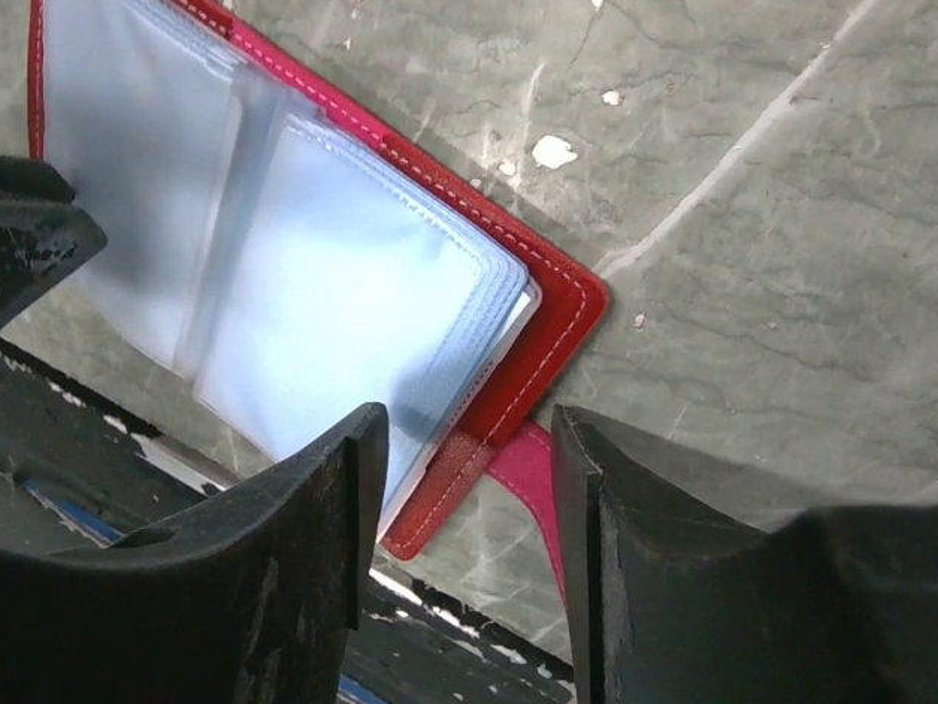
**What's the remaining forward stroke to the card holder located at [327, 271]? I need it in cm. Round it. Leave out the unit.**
3

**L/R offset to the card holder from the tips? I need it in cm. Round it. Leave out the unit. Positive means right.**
-3

